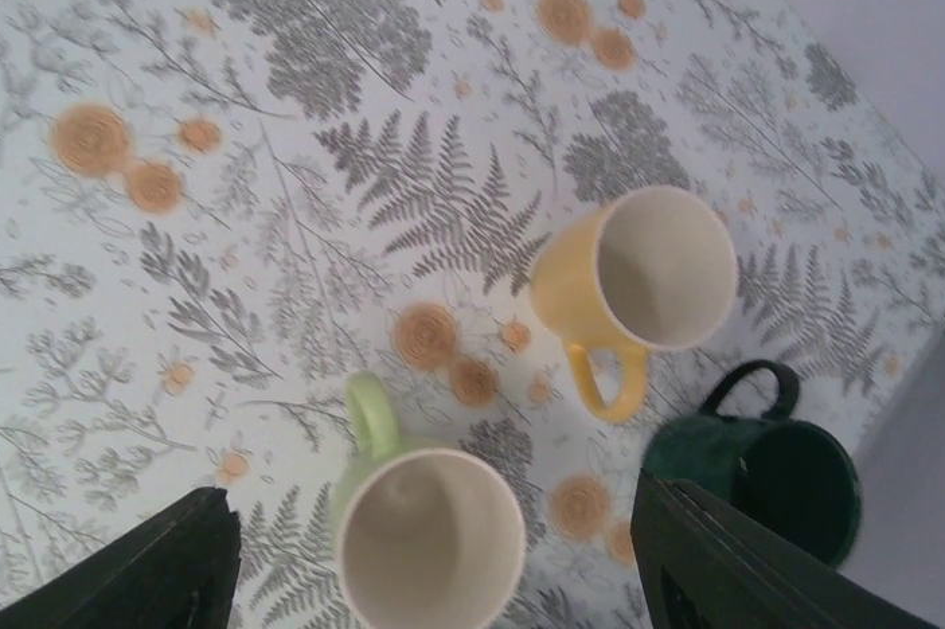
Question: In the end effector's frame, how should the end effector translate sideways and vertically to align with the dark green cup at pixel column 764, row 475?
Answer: Right: 19.3 centimetres; down: 16.9 centimetres

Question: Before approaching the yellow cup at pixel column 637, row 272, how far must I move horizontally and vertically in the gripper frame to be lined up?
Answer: Right: 11.3 centimetres; down: 5.7 centimetres

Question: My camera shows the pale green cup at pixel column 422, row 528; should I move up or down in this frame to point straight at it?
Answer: Down

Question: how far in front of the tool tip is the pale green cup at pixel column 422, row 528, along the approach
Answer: ~17.3 centimetres

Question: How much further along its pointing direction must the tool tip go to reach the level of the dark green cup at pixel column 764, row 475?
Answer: ~20.8 centimetres

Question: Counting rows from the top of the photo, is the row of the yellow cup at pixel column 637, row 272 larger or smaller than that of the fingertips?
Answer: Smaller

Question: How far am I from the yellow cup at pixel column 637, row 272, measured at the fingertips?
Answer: ~28.8 centimetres

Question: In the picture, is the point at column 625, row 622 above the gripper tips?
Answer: No

